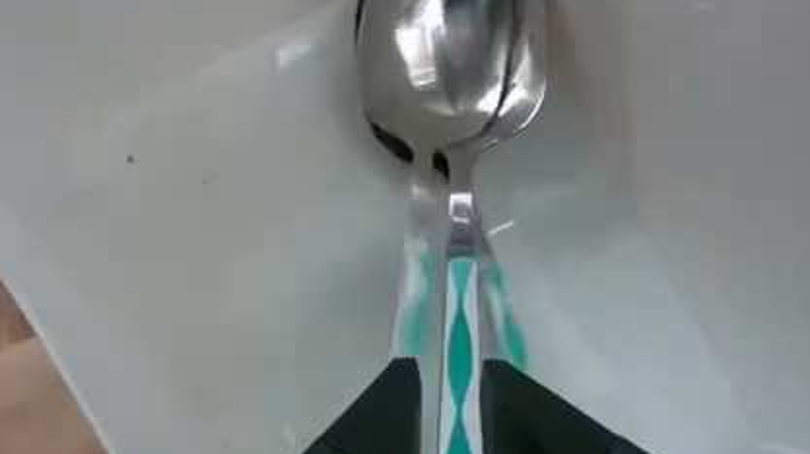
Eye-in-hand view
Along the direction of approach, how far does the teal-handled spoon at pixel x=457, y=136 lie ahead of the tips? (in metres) 0.046 meters
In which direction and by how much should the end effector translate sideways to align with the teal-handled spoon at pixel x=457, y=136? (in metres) right: 0.004 meters
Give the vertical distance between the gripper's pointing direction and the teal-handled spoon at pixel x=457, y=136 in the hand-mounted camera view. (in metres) up: 0.036 meters
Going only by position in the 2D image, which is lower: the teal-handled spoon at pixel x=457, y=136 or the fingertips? the fingertips
